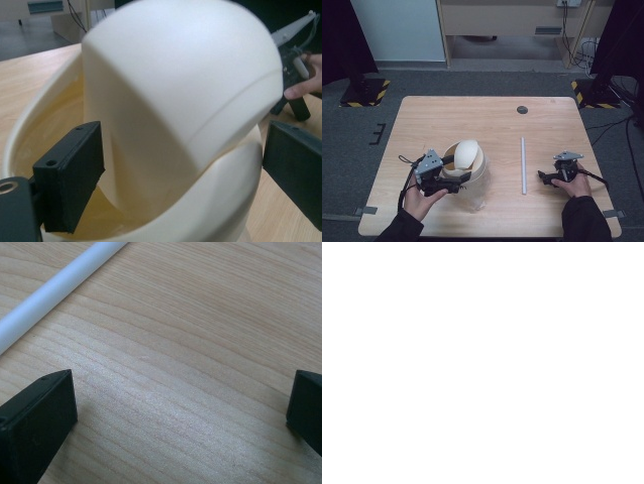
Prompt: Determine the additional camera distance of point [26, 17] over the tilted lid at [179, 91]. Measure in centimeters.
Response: Just about 123.3 centimeters.

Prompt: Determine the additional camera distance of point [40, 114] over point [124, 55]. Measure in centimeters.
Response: Just about 2.9 centimeters.

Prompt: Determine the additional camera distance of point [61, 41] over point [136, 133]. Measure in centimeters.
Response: Just about 176.6 centimeters.

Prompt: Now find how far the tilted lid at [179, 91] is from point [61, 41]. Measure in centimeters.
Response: Roughly 209.3 centimeters in a straight line.

